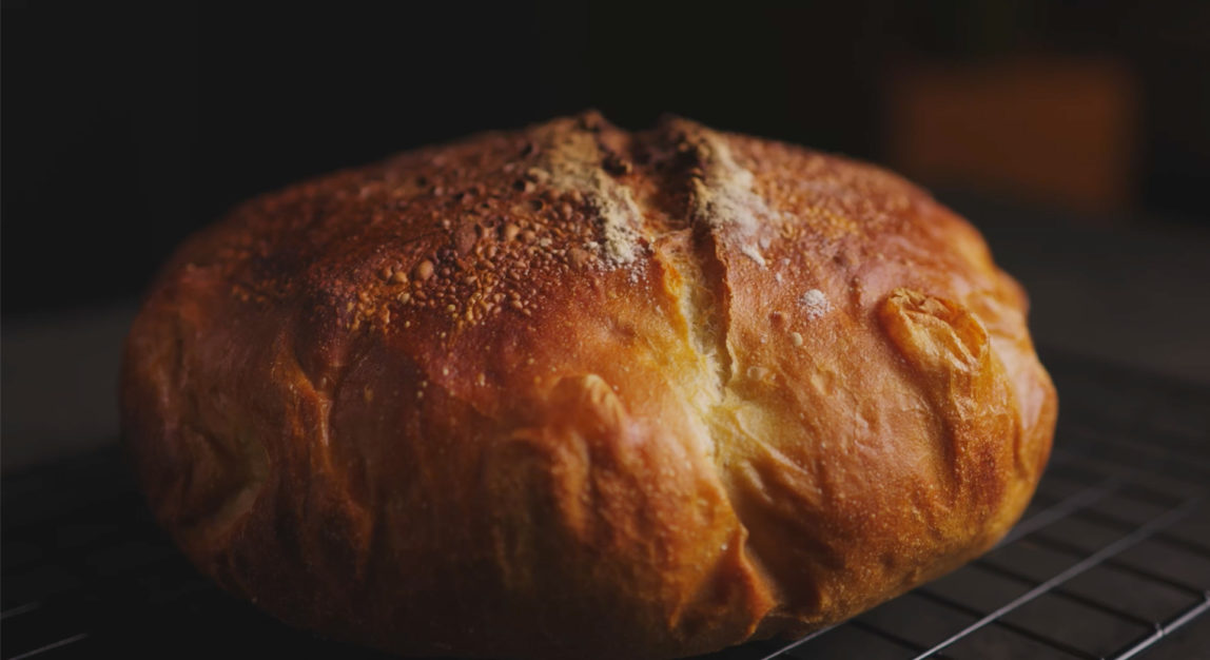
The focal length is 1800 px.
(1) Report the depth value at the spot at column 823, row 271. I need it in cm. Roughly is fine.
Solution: 42
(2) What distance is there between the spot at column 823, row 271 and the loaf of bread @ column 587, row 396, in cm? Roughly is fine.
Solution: 7
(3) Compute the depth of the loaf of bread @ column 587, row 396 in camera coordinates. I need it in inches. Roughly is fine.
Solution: 15
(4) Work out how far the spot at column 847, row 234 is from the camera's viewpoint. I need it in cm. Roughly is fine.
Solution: 44
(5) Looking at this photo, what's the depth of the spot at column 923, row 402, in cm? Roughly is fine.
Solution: 41
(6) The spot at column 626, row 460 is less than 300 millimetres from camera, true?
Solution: No.
